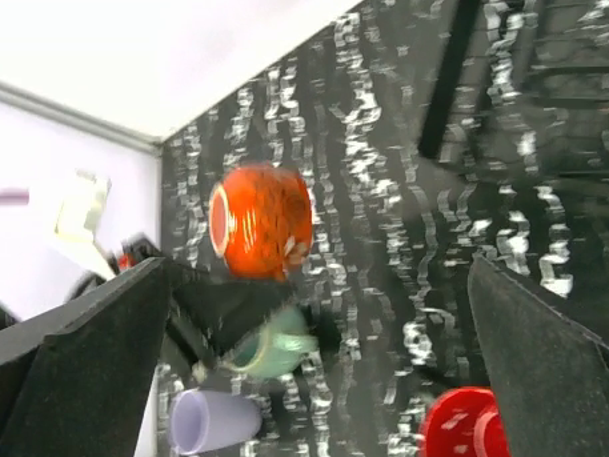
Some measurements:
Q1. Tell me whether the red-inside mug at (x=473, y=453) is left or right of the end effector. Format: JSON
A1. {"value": "right"}

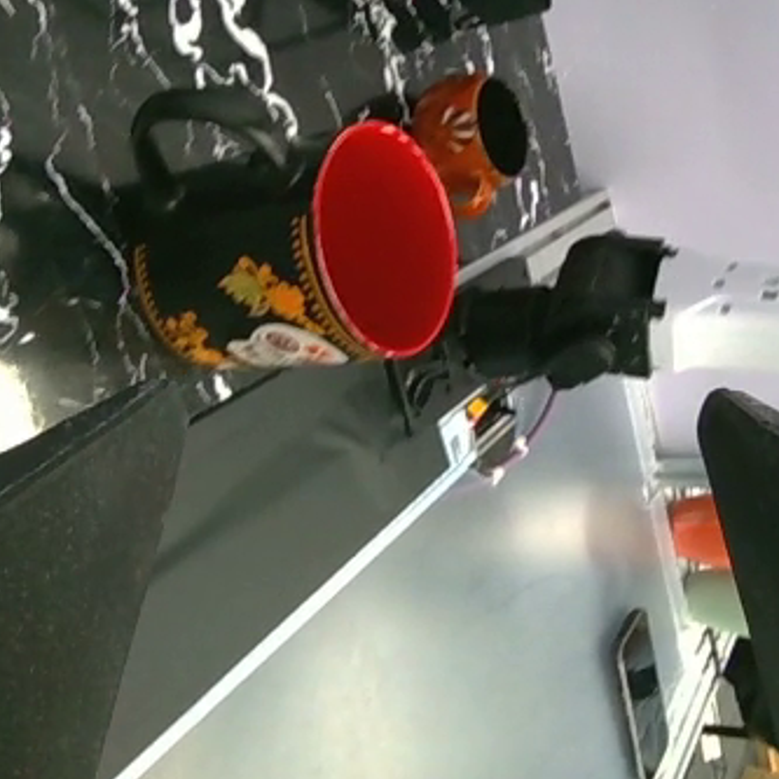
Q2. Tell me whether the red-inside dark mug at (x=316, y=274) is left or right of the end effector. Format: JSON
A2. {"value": "left"}

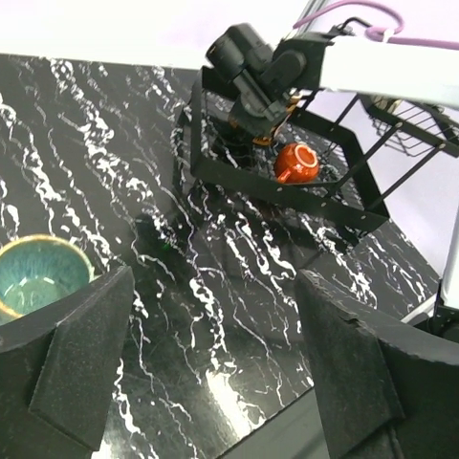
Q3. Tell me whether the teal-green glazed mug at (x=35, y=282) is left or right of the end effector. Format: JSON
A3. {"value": "left"}

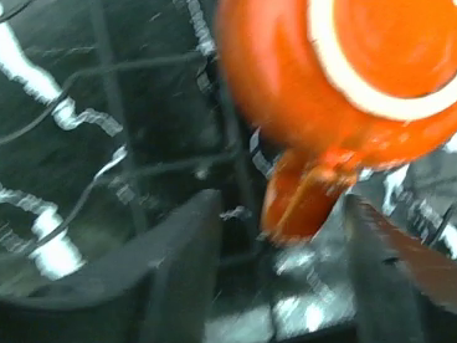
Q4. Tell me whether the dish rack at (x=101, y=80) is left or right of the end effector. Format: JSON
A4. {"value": "left"}

